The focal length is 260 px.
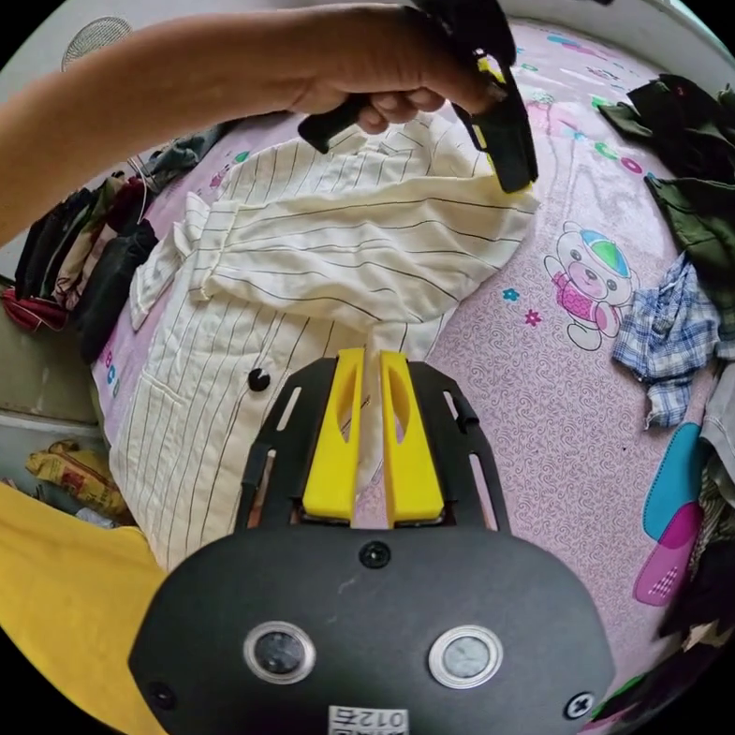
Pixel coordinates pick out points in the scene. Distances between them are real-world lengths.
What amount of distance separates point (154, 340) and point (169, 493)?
7.87 inches

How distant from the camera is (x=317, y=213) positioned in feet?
0.818

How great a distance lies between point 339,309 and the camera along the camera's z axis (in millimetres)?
199

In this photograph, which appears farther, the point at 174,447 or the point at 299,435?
the point at 174,447

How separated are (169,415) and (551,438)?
0.390 metres

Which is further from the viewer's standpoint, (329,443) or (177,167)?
(177,167)

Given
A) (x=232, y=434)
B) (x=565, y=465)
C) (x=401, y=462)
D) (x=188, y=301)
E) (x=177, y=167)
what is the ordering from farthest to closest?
(x=177, y=167) → (x=188, y=301) → (x=232, y=434) → (x=565, y=465) → (x=401, y=462)

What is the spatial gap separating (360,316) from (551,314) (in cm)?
15.0

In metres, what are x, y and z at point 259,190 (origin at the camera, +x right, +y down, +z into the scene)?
(-0.146, -0.234, 0.283)

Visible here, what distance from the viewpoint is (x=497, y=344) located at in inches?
7.05

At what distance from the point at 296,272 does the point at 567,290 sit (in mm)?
242

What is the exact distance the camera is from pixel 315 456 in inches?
2.82

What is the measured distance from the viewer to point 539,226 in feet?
0.602

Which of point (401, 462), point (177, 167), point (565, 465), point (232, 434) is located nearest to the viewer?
point (401, 462)

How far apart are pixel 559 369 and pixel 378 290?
150 mm

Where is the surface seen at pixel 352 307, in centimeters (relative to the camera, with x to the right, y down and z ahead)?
(-1.1, -4.5, 19.4)

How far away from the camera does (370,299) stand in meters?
0.188

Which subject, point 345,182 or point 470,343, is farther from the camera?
point 345,182

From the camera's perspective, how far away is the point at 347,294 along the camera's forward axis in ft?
0.642

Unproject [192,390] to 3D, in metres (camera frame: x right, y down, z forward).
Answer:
(-0.200, 0.029, 0.261)

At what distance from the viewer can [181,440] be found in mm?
253

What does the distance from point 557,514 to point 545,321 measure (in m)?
0.148

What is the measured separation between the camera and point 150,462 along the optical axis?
0.873ft
